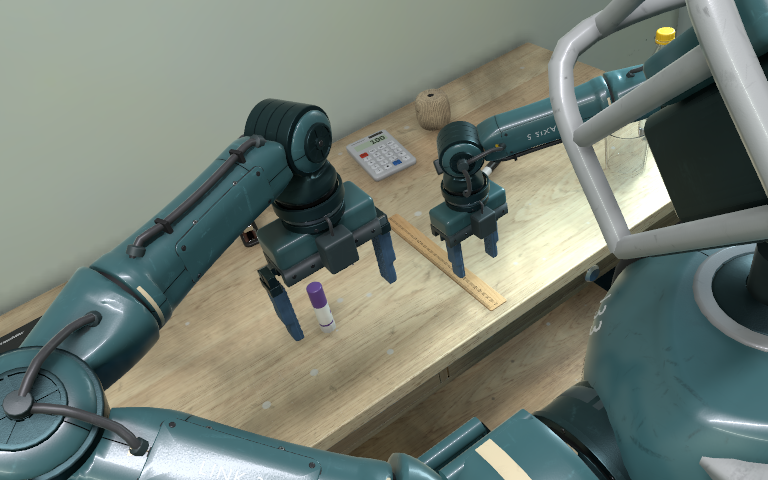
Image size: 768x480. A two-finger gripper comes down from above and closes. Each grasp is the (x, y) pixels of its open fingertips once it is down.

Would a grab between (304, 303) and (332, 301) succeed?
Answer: Yes

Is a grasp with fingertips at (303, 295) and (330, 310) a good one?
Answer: Yes

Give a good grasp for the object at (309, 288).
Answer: [[304, 306], [332, 295]]

